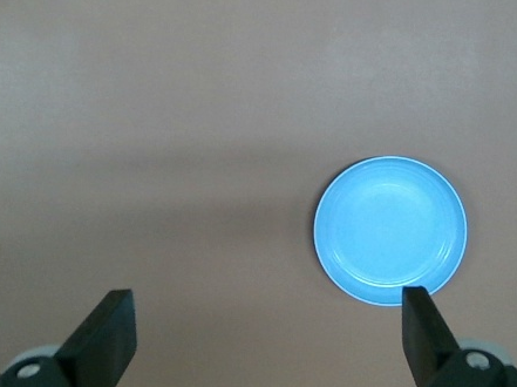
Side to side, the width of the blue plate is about 195 millimetres.
